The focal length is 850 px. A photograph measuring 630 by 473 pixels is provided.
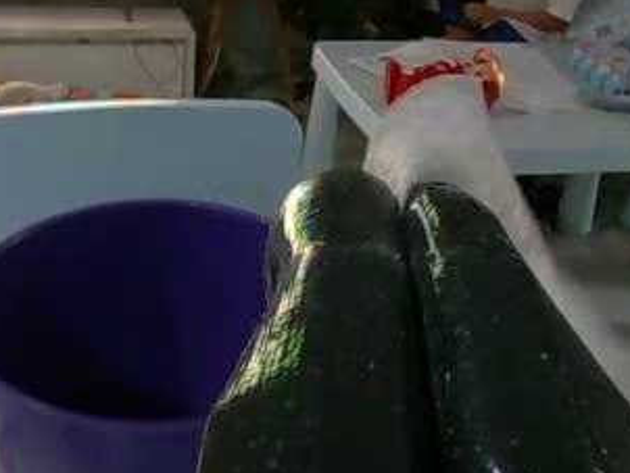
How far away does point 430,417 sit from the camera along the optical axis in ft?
0.210

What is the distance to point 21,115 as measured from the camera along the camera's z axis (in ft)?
2.537

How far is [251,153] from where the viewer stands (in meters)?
0.864

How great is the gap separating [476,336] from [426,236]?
1.7cm

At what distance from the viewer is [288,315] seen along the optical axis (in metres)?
0.069

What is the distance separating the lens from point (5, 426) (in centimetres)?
53.4

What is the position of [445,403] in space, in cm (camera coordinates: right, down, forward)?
(1.0, 1.2, 6.3)

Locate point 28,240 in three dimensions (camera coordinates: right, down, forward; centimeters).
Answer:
(-22.5, 0.2, 67.7)

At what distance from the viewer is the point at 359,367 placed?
63mm

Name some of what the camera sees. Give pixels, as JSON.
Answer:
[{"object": "paper", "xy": [459, 138]}]

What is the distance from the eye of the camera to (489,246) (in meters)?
0.076

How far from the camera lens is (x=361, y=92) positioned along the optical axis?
1.373 m
